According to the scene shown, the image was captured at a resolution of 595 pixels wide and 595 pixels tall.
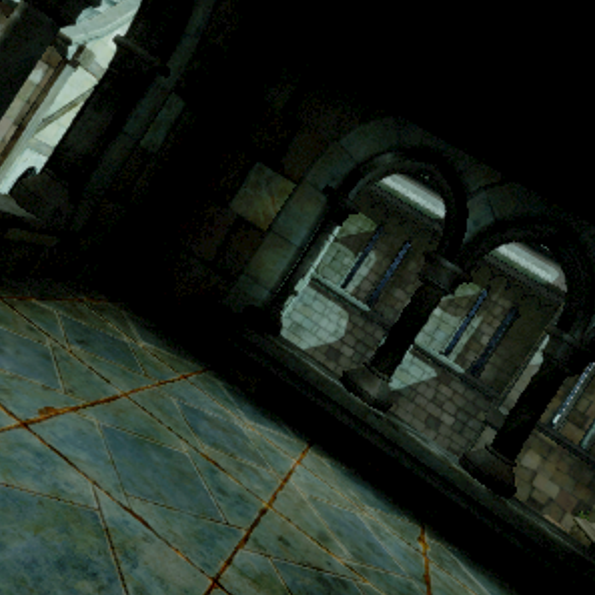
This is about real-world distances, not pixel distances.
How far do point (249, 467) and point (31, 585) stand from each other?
5.70 feet

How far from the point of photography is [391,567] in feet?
10.9

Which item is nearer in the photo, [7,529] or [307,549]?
[7,529]

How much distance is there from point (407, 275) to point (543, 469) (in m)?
6.73

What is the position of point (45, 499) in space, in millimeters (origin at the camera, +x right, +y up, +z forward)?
(-778, -611, 2028)

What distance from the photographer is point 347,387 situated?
4.57 m

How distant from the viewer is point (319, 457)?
14.1 feet

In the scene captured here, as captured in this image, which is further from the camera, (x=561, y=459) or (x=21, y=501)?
(x=561, y=459)

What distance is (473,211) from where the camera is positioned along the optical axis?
176 inches

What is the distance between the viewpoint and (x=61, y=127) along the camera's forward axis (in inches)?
727

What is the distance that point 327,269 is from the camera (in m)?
20.5

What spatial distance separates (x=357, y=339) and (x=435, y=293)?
1566 centimetres

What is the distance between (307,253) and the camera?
4702 millimetres

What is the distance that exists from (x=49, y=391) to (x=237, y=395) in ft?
6.08

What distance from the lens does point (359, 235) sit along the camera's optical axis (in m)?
20.3

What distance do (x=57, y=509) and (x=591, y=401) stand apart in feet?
64.6

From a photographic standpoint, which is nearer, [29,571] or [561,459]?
[29,571]

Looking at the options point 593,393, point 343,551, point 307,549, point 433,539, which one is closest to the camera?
point 307,549

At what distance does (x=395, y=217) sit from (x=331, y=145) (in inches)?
624

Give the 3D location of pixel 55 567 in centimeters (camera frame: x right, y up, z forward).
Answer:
(-65, -71, 179)

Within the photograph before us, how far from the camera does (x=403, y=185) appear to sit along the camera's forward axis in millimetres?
20049

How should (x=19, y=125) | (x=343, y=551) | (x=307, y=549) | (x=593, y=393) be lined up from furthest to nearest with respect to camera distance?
1. (x=593, y=393)
2. (x=19, y=125)
3. (x=343, y=551)
4. (x=307, y=549)

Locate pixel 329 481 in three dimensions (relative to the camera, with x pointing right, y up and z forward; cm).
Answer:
(19, -107, 396)
